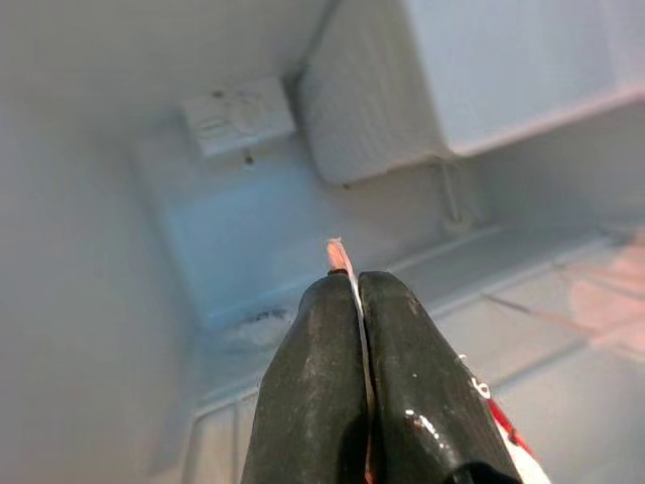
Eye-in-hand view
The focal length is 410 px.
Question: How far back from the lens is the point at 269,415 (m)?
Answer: 0.059 metres

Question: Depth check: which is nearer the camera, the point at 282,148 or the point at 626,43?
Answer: the point at 626,43

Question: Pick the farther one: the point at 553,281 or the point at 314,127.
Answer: the point at 314,127

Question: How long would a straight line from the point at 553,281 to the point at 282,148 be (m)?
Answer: 0.255 metres

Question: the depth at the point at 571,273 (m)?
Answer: 0.270 metres

